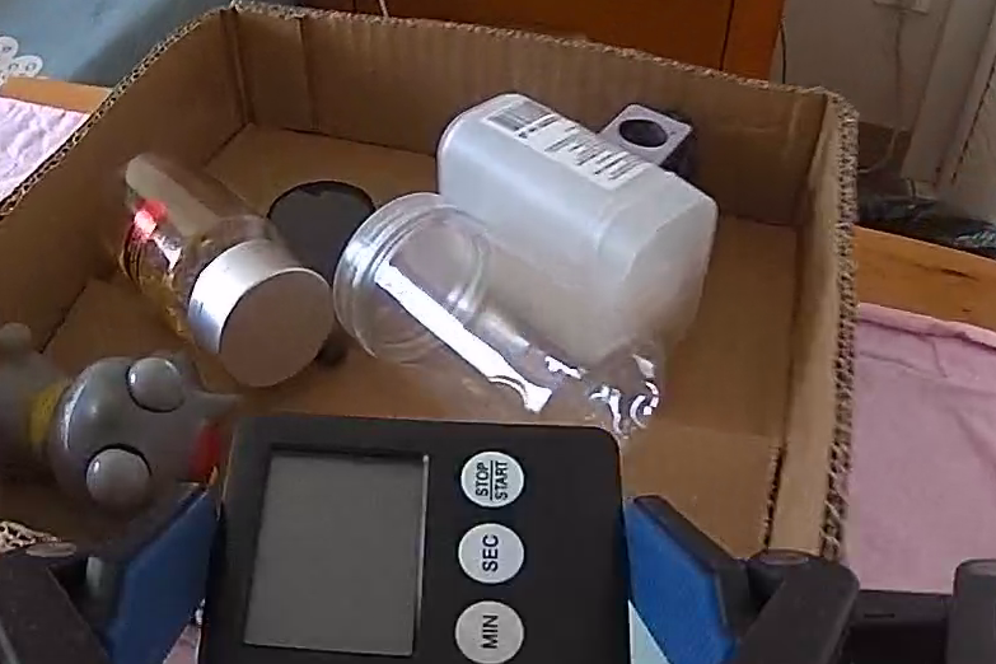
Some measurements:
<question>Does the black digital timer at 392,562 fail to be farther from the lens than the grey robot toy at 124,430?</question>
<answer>Yes</answer>
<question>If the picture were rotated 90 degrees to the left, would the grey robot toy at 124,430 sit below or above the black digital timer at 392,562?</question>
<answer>Below</answer>
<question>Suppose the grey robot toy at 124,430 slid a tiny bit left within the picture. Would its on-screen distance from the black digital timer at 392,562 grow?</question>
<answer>Yes</answer>
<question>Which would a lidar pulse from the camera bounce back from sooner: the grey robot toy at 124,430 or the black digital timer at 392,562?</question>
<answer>The black digital timer</answer>
